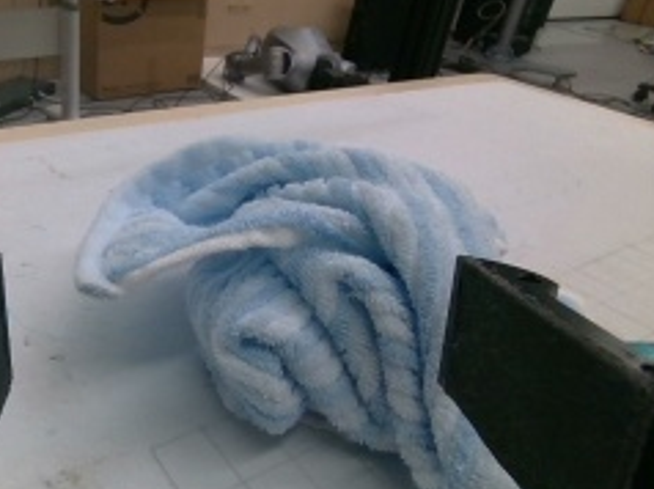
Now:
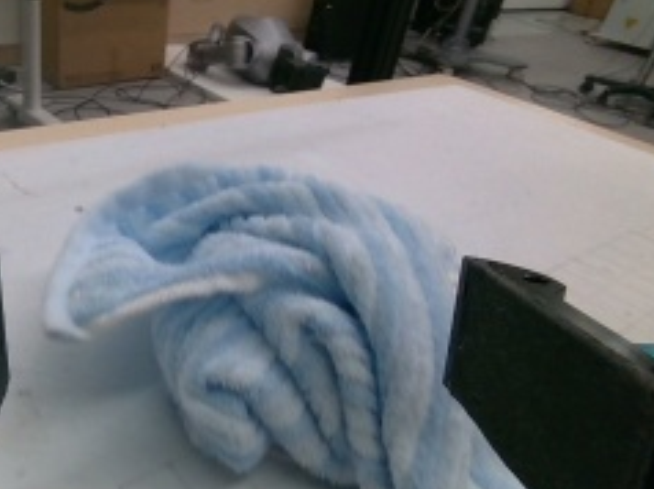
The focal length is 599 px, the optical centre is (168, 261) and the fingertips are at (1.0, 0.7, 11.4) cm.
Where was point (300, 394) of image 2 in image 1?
[338, 353]
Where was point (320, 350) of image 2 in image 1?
[358, 307]
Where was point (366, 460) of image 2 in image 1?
[407, 422]
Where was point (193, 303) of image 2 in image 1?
[228, 263]
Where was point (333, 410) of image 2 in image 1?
[372, 371]
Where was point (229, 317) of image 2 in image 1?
[265, 277]
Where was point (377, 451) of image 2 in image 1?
[419, 413]
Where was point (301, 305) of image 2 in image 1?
[339, 261]
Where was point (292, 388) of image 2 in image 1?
[329, 347]
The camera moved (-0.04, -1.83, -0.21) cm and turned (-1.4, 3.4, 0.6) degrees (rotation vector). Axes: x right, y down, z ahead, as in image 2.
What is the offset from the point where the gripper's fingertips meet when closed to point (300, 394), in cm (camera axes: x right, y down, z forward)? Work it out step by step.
In image 1: (338, 353)
Lens distortion: small
Without the rotation = (338, 353) rotated by (1.4, -3.4, -0.6) degrees = (301, 335)
Parallax in y = 335 - 394 = -59 px
Pixels from centre = 335 - 261 = 74 px
Depth = (focal length * move down - pixels from centre * move ahead) / parallax = (599 * (-1.83) - 74 * (-0.21)) / (-59) = (-1096.17 - (-15.54)) / (-59) = -1080.63 / (-59) = 18.3 cm
Right of the camera = (x - centre x) * depth / focal length = (300 - 168) * 18.3 / 599 = 4.0 cm
Down from the camera = (y - centre y) * depth / focal length = (394 - 261) * 18.3 / 599 = 4.1 cm
From the fingertips = (right, down, depth) - fingertips = (4.0, 4.1, 18.3) - (1.0, 0.7, 11.4) = (3.0, 3.4, 6.9) cm
If I closed now, would that point be between the fingertips? no
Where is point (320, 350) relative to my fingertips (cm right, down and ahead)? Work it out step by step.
In image 1: (358, 307)
Lens distortion: small
Without the rotation = (358, 307) rotated by (1.4, -3.4, -0.6) degrees = (320, 290)
Parallax in y = 290 - 350 = -60 px
Pixels from centre = 290 - 261 = 29 px
Depth = (focal length * move down - pixels from centre * move ahead) / parallax = (599 * (-1.83) - 29 * (-0.21)) / (-60) = (-1096.17 - (-6.09)) / (-60) = -1090.08 / (-60) = 18.2 cm
Right of the camera = (x - centre x) * depth / focal length = (320 - 168) * 18.2 / 599 = 4.6 cm
Down from the camera = (y - centre y) * depth / focal length = (350 - 261) * 18.2 / 599 = 2.7 cm
From the fingertips = (right, down, depth) - fingertips = (4.6, 2.7, 18.2) - (1.0, 0.7, 11.4) = (3.6, 2.0, 6.8) cm
If I closed now, would that point be between the fingertips? no
